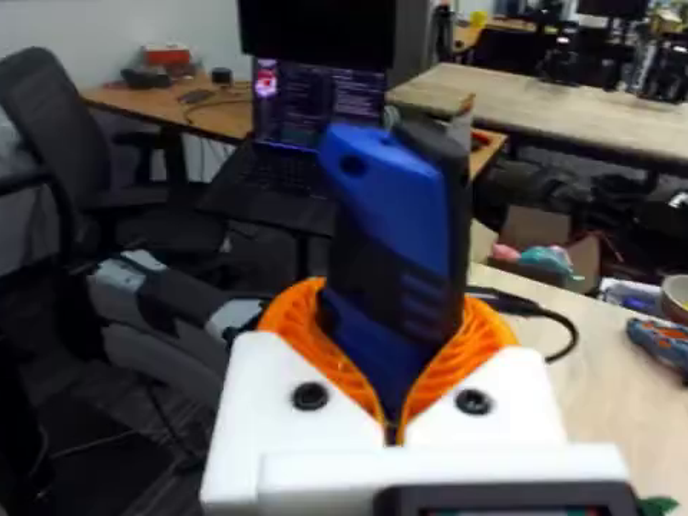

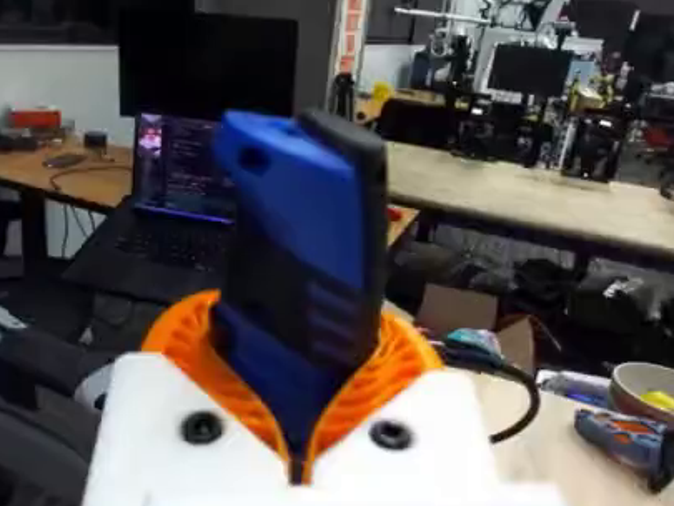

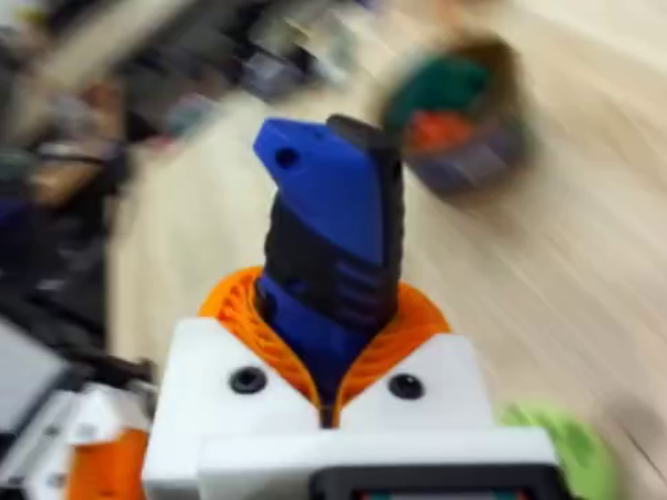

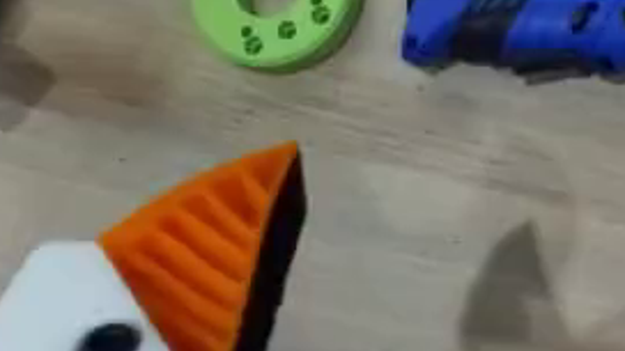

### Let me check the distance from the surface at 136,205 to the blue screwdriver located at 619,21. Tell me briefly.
Close to 0.3 meters.

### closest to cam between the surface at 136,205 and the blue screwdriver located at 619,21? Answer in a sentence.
The blue screwdriver located at 619,21 is nearer.

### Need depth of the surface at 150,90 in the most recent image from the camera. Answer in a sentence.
I'd estimate 0.5 meters.

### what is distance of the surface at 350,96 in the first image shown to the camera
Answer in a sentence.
The surface at 350,96 in the first image shown sits about 1.1 meters away.

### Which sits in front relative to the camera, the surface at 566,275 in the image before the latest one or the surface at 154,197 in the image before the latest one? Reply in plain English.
Should be the surface at 566,275 in the image before the latest one.

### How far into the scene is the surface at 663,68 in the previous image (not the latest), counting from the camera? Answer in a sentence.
Its depth is about 0.5 meters.

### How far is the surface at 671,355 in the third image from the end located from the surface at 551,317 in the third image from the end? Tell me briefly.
Roughly 0.5 meters.

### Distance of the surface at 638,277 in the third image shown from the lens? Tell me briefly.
Depth: 0.4 meters.

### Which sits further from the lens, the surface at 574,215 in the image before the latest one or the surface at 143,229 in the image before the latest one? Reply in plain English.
The surface at 143,229 in the image before the latest one, I'd say.

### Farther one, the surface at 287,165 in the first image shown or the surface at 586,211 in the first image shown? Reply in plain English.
The surface at 586,211 in the first image shown, I'd say.

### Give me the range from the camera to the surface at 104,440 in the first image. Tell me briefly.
Approximately 1.6 meters.

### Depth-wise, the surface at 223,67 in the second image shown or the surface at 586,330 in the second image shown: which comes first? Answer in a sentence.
It's the surface at 223,67 in the second image shown.

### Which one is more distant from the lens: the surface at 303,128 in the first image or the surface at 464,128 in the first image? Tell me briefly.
The surface at 464,128 in the first image.

